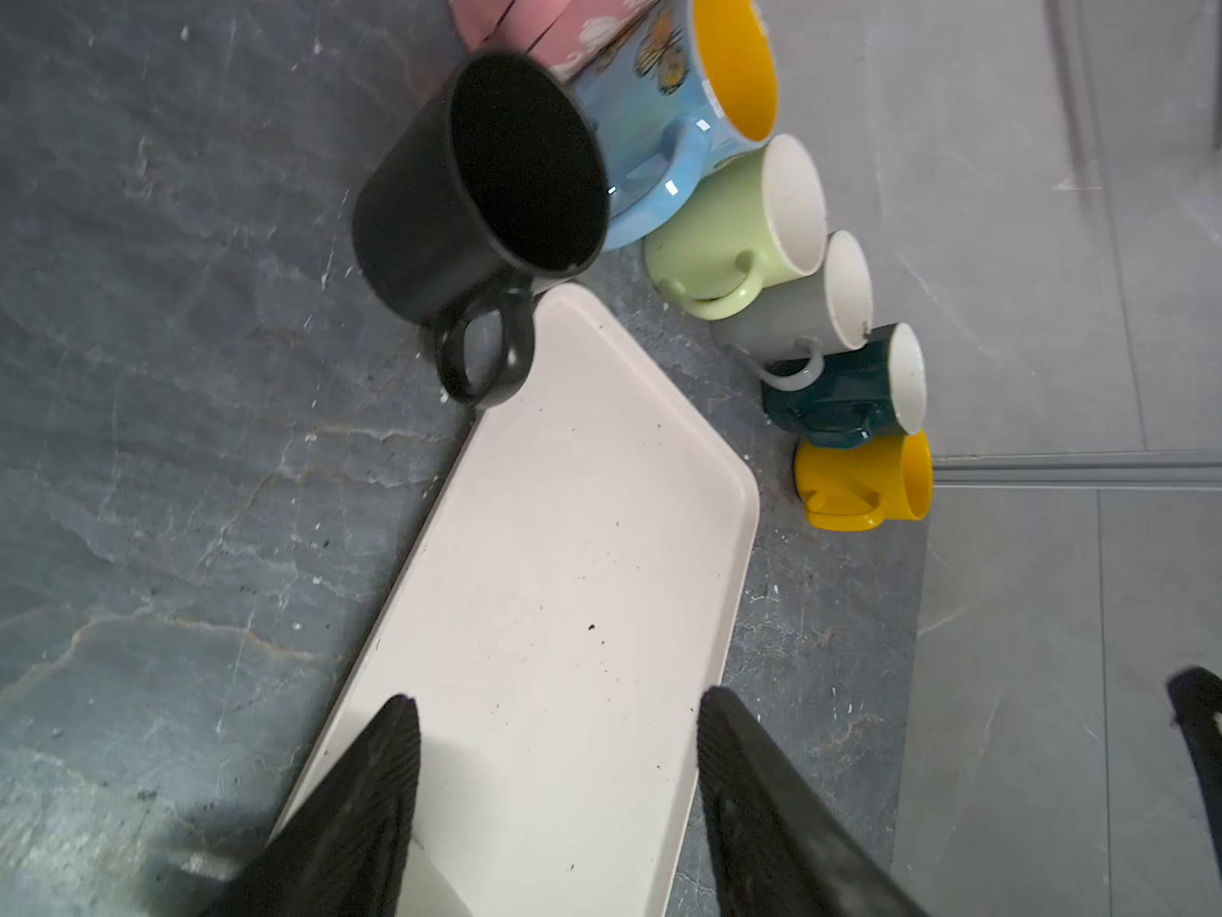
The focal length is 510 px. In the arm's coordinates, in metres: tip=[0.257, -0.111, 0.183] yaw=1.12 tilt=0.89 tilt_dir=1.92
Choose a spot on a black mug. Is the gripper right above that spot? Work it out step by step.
Black mug: at (463, 207)
Spot straight below the gripper: (298, 604)
Gap right in the picture ≈ 0.020 m
Gap up in the picture ≈ 0.135 m
Picture right, in the arm's axes = (cos(yaw), sin(yaw)) = (cos(1.12), sin(1.12)) = (0.436, 0.900)
Picture up, in the arm's axes = (-sin(yaw), cos(yaw)) = (-0.900, 0.436)
Move = gap right × picture right + gap up × picture up = 0.020 × (0.436, 0.900) + 0.135 × (-0.900, 0.436) = (-0.113, 0.077) m
Target = tip + move = (0.257, -0.111) + (-0.113, 0.077) = (0.144, -0.034) m
Length of the move = √((-0.113)² + 0.077²) = 0.137 m
Lined up (within 0.02 m)? 0.137 ≥ 0.02, so no
